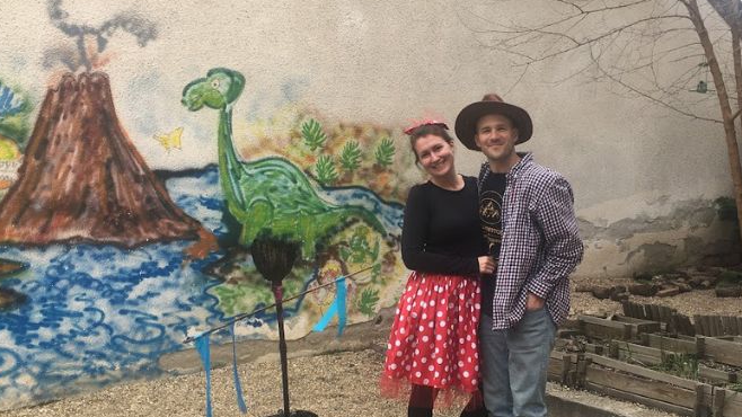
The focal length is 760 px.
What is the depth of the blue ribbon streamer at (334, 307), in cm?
415.6
